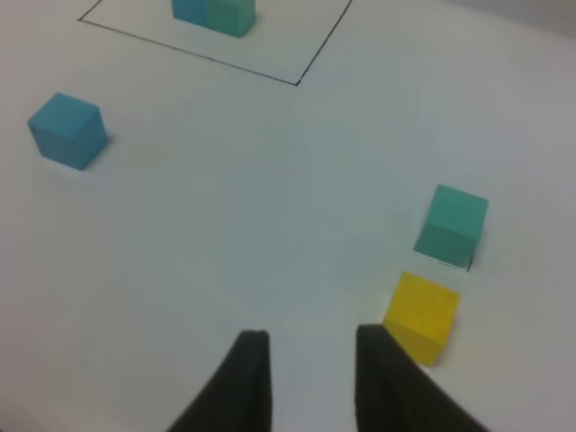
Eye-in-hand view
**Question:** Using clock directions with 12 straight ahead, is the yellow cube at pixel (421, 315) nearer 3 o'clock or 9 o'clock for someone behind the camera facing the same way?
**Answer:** 3 o'clock

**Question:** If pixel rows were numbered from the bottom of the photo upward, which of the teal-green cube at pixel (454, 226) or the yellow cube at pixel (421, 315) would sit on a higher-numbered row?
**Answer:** the teal-green cube

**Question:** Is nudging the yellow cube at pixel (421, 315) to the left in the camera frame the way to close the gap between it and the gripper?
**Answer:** yes

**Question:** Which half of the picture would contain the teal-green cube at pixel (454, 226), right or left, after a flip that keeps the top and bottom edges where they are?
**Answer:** left

